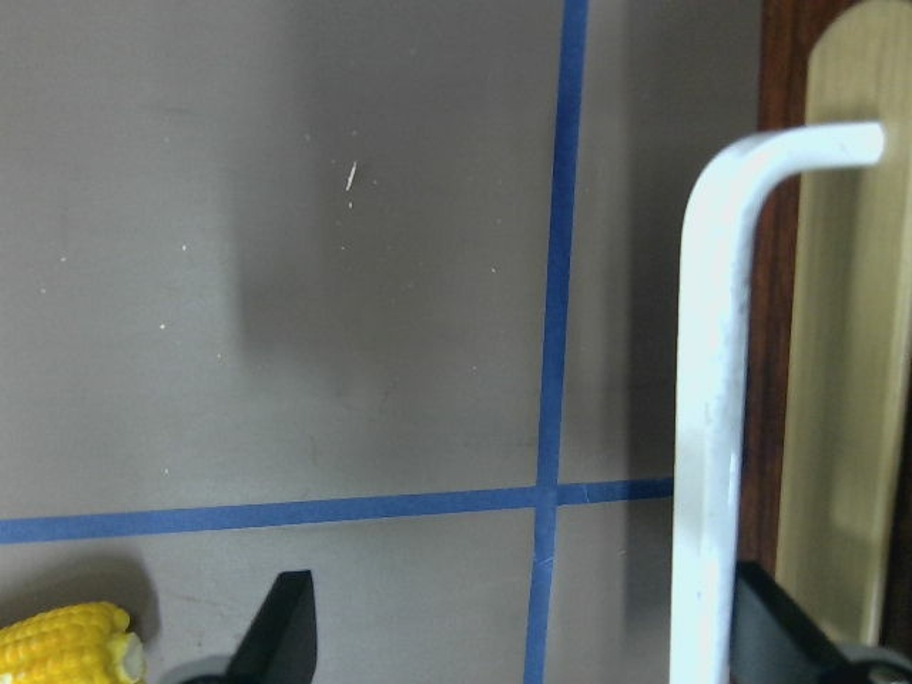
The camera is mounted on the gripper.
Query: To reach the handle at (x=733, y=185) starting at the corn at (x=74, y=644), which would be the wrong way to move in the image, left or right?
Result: left
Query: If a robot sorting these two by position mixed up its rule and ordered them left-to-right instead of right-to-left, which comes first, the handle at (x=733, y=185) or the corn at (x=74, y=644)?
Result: the corn
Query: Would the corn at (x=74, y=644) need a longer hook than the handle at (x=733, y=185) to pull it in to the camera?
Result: yes
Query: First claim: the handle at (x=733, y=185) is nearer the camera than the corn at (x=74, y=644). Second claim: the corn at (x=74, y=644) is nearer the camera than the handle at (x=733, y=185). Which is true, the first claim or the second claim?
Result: the first claim
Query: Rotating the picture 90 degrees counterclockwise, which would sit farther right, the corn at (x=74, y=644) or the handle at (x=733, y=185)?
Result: the corn
